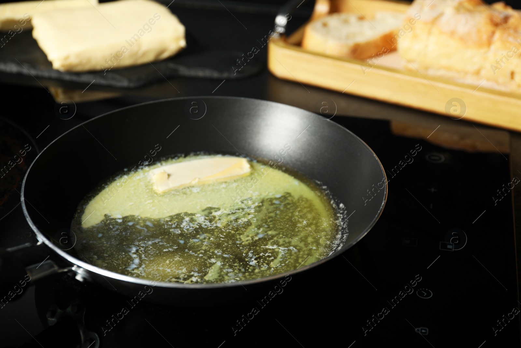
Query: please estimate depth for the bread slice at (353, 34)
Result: roughly 66.0 cm
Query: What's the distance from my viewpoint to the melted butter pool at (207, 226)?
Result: roughly 47.3 cm
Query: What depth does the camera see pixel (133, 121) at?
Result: roughly 53.7 cm
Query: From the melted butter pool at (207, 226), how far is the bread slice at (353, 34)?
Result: roughly 28.3 cm
